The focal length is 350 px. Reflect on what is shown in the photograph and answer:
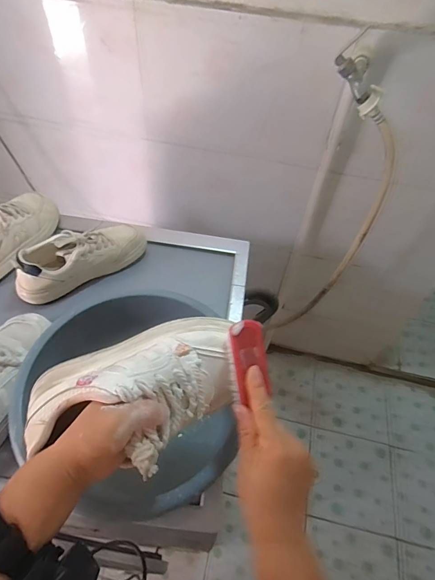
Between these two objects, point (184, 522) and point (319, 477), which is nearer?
point (184, 522)

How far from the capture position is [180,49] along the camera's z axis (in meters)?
0.789

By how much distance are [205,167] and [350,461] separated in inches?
47.10

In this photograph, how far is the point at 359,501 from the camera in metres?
1.274

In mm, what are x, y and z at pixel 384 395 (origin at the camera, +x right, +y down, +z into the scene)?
(742, 472, 1568)

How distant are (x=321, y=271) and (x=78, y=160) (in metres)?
0.843

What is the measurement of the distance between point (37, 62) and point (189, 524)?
103.3cm

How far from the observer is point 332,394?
1.475m

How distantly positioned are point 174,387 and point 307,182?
77.2 cm

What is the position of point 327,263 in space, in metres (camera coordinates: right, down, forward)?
(0.363, -0.086, 1.161)

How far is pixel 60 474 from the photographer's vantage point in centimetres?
29.5

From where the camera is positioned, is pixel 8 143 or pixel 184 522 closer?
pixel 184 522

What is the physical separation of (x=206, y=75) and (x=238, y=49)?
0.343ft

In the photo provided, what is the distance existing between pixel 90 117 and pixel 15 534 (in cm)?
95.3

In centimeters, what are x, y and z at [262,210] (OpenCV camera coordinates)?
(13.6, -24.1, 106.3)

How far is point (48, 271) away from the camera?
599 millimetres

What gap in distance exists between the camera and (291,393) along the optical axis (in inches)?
61.20

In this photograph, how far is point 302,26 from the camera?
693mm

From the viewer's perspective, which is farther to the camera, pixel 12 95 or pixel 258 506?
pixel 12 95

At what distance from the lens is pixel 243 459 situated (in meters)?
0.334

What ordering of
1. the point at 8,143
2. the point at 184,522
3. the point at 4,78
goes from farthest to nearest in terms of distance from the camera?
1. the point at 8,143
2. the point at 4,78
3. the point at 184,522

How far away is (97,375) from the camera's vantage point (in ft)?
1.127

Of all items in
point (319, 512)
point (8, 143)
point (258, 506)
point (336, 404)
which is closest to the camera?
point (258, 506)
